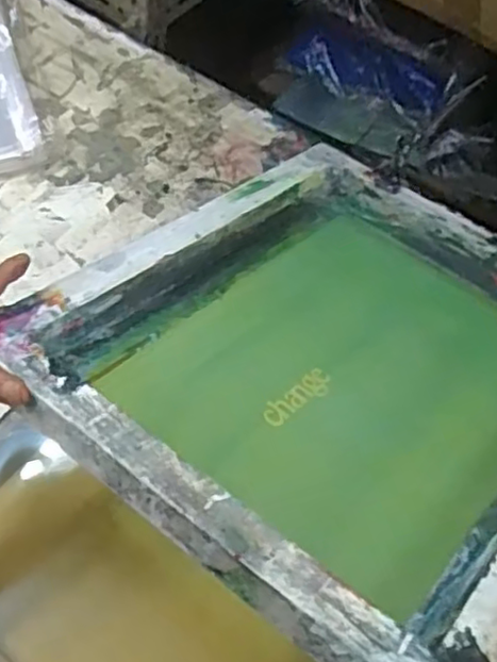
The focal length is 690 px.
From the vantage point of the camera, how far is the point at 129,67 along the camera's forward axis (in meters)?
0.850

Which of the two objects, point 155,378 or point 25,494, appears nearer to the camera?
point 155,378

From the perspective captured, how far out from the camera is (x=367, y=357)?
579mm

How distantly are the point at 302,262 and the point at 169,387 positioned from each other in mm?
213

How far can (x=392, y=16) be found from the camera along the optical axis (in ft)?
3.232

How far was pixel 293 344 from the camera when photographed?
567 millimetres

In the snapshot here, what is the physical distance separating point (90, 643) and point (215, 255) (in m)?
0.349

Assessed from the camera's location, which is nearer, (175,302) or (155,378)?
(155,378)

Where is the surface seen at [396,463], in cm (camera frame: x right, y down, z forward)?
(10.1, 9.7, 50.3)

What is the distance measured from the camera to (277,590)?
1.200 ft

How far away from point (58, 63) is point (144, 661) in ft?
2.260

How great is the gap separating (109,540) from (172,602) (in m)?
0.077

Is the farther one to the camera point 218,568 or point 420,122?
point 420,122

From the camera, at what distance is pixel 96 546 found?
0.574 meters

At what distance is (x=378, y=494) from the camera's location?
479mm

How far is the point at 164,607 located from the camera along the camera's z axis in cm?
56.5

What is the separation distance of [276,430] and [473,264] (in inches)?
11.83

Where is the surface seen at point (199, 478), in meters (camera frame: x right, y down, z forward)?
(-0.030, 0.089, 0.399)

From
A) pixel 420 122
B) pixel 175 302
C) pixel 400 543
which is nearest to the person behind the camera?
pixel 400 543

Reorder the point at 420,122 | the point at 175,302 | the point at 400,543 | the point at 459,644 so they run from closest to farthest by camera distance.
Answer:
the point at 459,644 → the point at 400,543 → the point at 175,302 → the point at 420,122

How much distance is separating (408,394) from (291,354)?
0.094m

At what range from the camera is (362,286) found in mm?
649

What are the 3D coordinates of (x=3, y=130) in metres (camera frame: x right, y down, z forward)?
(-0.269, -0.216, 0.739)
